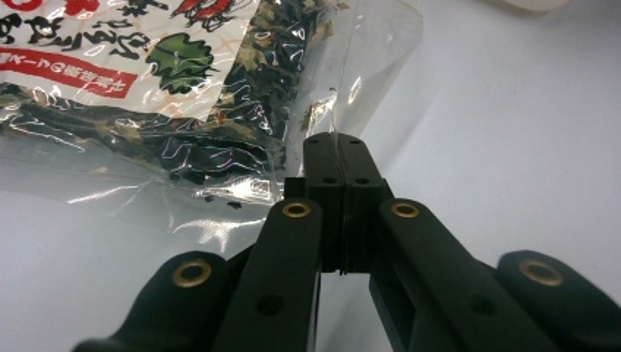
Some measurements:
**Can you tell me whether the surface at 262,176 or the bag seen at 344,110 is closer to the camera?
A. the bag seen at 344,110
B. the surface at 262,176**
B.

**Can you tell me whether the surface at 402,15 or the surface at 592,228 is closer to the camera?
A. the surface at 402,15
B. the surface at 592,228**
B.

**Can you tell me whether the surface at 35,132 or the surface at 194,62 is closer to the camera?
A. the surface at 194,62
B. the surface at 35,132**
B.

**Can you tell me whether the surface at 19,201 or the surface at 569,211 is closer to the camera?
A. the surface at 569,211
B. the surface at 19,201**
B.

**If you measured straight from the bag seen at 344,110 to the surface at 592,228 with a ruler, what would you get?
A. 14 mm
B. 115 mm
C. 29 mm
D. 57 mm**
B.

